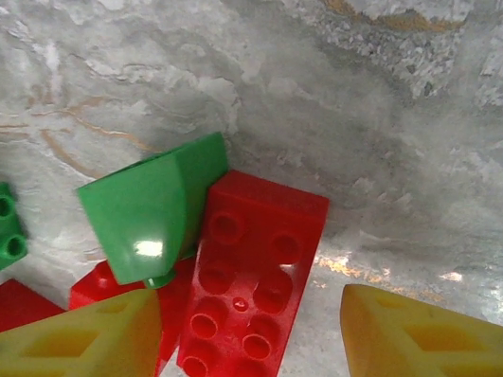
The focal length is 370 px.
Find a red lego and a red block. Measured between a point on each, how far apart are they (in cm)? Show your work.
Red lego: at (98, 285), depth ≈ 10.6 cm
Red block: at (263, 225), depth ≈ 9.7 cm
Offset in the image plane ≈ 5.1 cm
Depth offset = 10.6 − 9.7 = 0.9 cm
Straight-line distance = √(offset in the image plane² + depth offset²) = √(5.1² + 0.9²) = 5.2 cm
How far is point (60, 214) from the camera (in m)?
0.14
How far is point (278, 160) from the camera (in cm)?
11.1
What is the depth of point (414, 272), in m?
0.11
